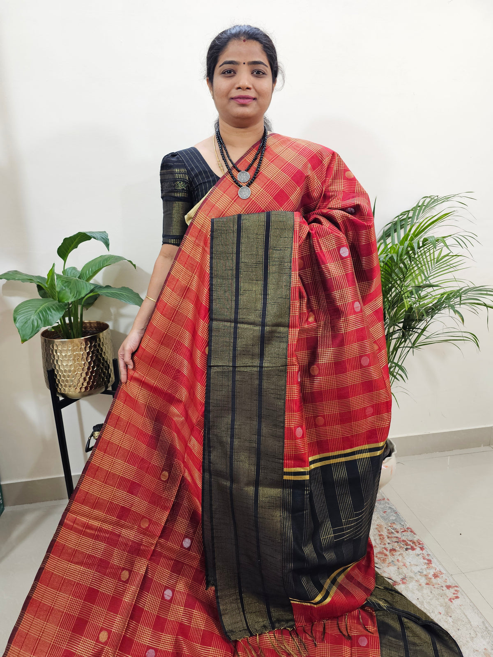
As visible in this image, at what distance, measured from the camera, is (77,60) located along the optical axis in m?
1.34

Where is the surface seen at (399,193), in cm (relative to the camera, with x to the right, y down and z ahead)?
(55, -48, 163)

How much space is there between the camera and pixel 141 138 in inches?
56.1

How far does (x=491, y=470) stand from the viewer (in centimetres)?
182

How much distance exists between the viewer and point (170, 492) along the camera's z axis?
107 cm

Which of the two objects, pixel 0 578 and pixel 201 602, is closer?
pixel 201 602

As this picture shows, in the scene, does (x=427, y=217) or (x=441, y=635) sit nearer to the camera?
(x=441, y=635)

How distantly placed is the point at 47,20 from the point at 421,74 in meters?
1.18

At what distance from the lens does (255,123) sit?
110cm

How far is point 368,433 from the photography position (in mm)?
1059

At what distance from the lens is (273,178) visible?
1.06 meters

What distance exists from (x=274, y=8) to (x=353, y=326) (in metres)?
1.05

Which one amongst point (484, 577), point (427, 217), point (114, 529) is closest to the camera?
point (114, 529)

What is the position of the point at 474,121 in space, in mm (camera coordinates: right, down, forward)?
(810, -736, 1620)

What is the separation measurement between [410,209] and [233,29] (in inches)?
35.8

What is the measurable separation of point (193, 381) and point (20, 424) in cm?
90

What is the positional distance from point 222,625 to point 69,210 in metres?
1.23

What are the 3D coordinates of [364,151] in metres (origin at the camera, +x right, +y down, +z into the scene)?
(0.41, -0.61, 1.57)

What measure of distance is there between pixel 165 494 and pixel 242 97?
3.05 ft

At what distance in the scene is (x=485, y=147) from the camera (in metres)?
1.65

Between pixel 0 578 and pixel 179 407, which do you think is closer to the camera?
pixel 179 407

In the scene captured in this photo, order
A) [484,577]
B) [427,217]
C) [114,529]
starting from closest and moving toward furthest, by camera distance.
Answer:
[114,529] < [484,577] < [427,217]

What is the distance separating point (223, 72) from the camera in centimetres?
103
